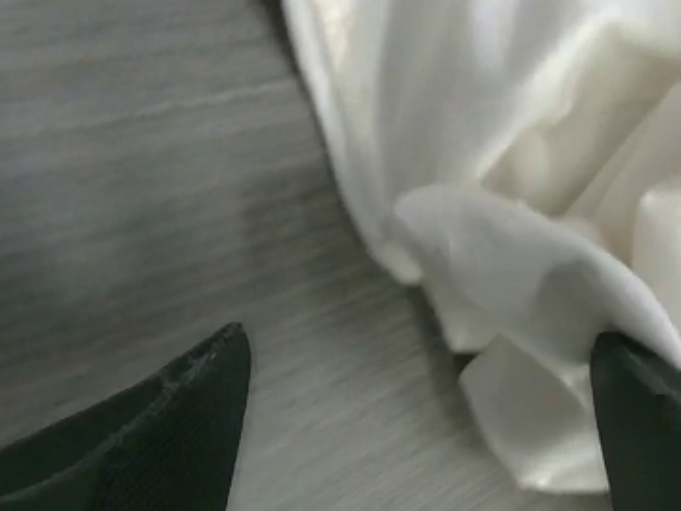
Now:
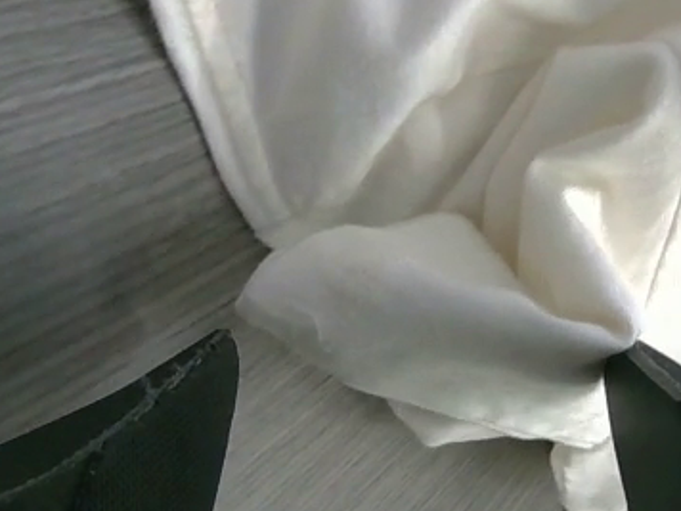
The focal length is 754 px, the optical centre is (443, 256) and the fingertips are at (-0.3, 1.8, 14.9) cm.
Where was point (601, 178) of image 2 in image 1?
out of view
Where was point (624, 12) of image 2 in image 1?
out of view
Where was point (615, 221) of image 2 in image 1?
out of view
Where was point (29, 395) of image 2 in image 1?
[141, 364]
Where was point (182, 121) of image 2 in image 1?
[308, 138]
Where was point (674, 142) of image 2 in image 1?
out of view
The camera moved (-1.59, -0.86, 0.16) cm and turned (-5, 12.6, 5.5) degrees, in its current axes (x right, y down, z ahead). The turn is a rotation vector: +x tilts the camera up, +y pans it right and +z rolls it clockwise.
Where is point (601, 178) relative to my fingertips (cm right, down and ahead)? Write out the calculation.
Match in image 1: out of view, so can't triangulate
Estimated depth ~ 14.7 cm
Right of the camera = (x - centre x) * depth / focal length = (601 - 443) * 14.7 / 754 = 3.1 cm
Down from the camera = (y - centre y) * depth / focal length = (178 - 256) * 14.7 / 754 = -1.5 cm
From the fingertips = (right, down, depth) - fingertips = (3.1, -1.5, 14.7) - (-0.3, 1.8, 14.9) = (3.4, -3.3, -0.2) cm
Between the fingers? no
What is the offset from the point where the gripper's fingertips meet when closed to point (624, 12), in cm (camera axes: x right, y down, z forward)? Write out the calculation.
Match in image 1: out of view, so can't triangulate
Estimated depth ~ 15.4 cm
Right of the camera = (x - centre x) * depth / focal length = (624 - 443) * 15.4 / 754 = 3.7 cm
Down from the camera = (y - centre y) * depth / focal length = (12 - 256) * 15.4 / 754 = -5.0 cm
From the fingertips = (right, down, depth) - fingertips = (3.7, -5.0, 15.4) - (-0.3, 1.8, 14.9) = (4.0, -6.8, 0.5) cm
Between the fingers? no
